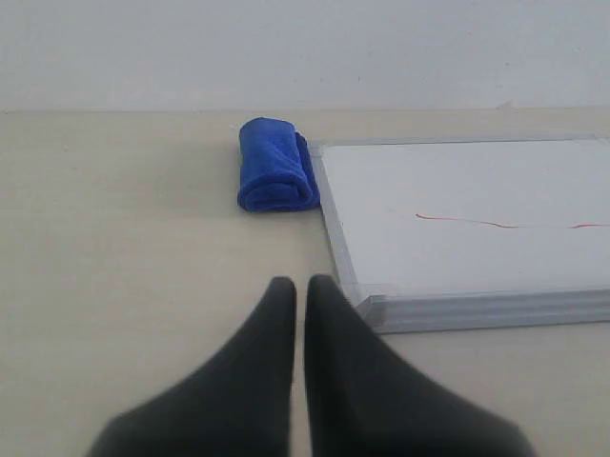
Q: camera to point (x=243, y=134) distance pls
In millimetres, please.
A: 538 mm
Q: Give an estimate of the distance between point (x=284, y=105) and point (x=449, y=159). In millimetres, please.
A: 246 mm
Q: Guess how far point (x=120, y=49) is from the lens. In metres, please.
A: 0.611 m
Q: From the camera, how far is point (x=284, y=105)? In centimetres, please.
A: 67.3 cm
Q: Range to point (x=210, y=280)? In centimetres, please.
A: 38.4 cm
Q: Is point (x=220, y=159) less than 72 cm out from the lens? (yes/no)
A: yes
